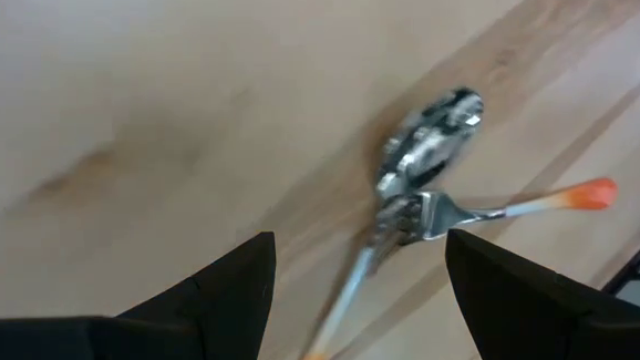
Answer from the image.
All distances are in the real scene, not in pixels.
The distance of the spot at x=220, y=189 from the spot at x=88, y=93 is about 0.049 metres.
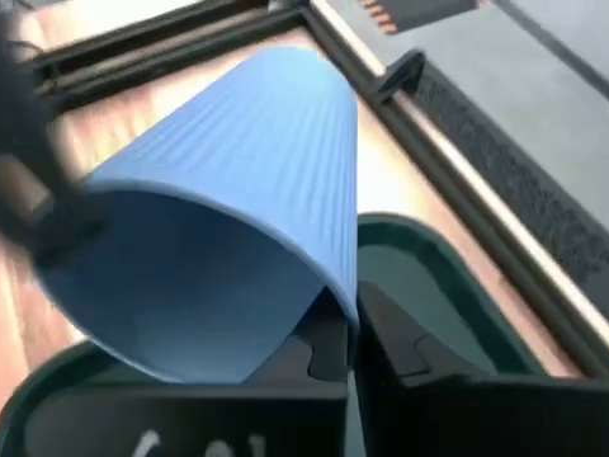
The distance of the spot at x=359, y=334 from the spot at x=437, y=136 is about 0.351 metres.
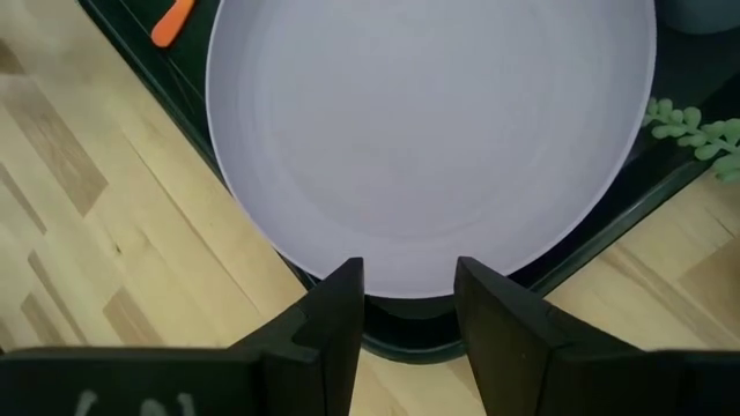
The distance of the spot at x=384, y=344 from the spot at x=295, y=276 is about 0.085 metres.
